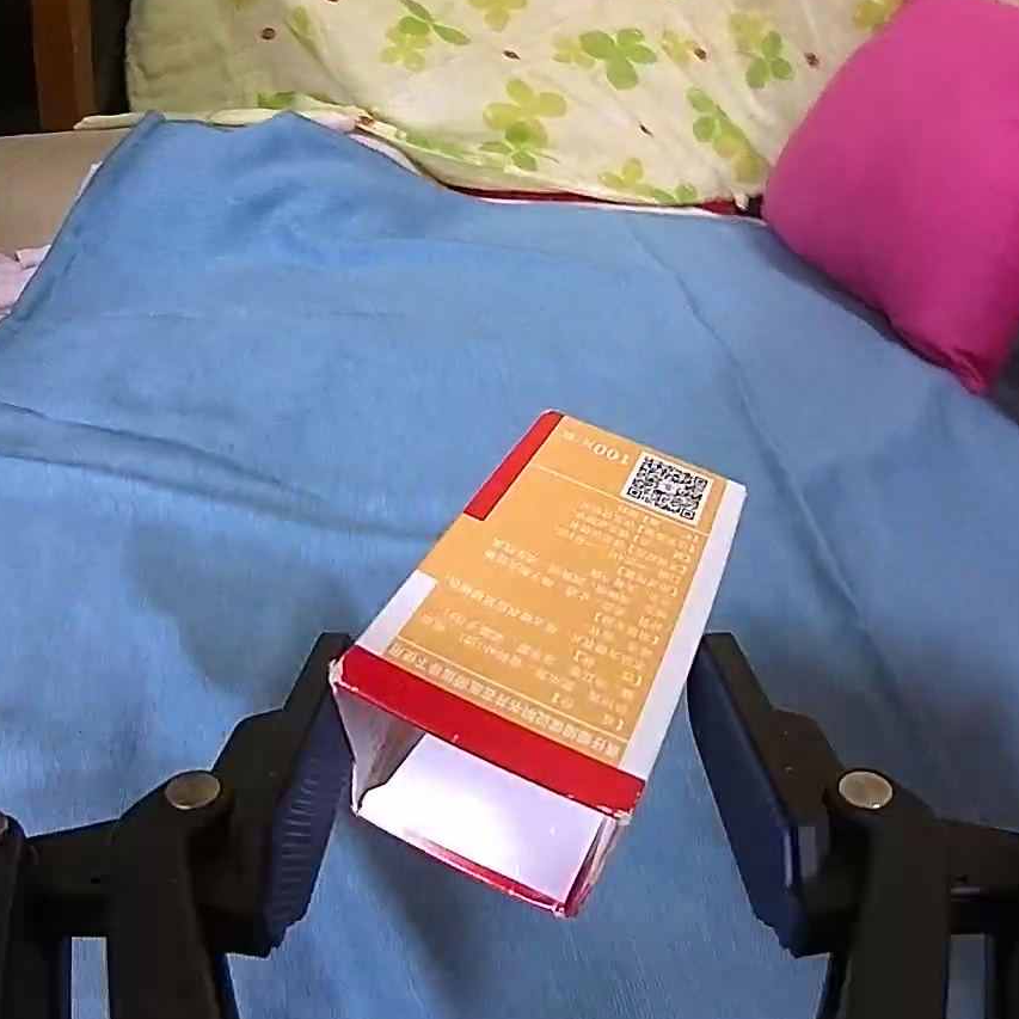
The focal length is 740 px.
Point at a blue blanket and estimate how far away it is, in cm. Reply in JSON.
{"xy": [271, 350], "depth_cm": 43.0}
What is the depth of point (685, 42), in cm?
84.6
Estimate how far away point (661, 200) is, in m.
0.825
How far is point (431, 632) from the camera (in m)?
0.107
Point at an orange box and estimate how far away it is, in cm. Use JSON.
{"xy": [510, 695], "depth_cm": 9.8}
